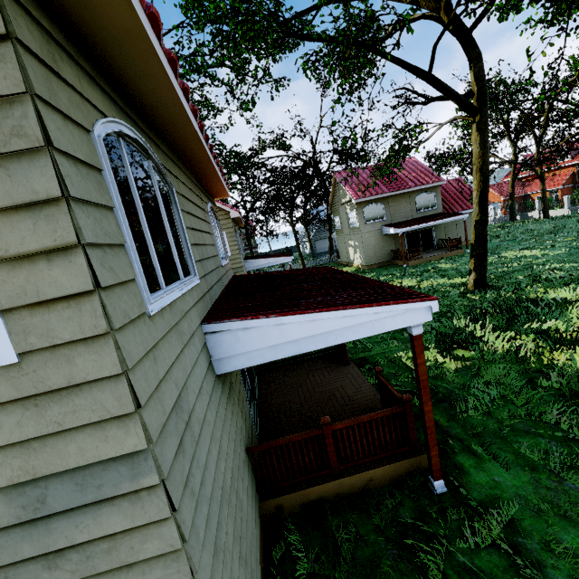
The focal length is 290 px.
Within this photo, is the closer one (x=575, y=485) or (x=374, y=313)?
(x=374, y=313)

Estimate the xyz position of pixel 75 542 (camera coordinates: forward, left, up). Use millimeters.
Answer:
(1795, 1327, -1568)

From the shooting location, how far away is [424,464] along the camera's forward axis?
197 inches

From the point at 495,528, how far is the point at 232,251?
14831 mm

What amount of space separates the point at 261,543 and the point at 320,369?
483cm

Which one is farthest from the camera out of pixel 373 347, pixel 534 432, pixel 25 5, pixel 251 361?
pixel 373 347

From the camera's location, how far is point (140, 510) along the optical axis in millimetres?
1821

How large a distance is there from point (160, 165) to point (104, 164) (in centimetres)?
167

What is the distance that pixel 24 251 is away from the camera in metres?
1.51

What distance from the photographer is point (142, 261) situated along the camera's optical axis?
7.97ft

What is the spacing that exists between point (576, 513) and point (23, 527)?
6.04 metres

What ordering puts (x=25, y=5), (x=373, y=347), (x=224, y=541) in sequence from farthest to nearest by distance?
(x=373, y=347) > (x=224, y=541) > (x=25, y=5)

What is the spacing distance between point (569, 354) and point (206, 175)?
948cm

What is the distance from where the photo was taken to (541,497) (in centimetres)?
424

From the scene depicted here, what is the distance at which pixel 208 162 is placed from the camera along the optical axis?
213 inches

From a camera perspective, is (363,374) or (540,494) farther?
(363,374)

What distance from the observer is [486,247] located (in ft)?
44.7

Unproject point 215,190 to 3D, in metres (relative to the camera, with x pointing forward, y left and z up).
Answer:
(8.00, 2.04, 2.74)

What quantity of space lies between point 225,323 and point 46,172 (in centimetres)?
252

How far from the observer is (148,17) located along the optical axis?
2.43 m

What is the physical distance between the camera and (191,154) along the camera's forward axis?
4793 mm

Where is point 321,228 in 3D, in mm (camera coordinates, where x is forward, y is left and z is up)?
(53281, -5911, 11239)

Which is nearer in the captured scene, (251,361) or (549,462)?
(251,361)
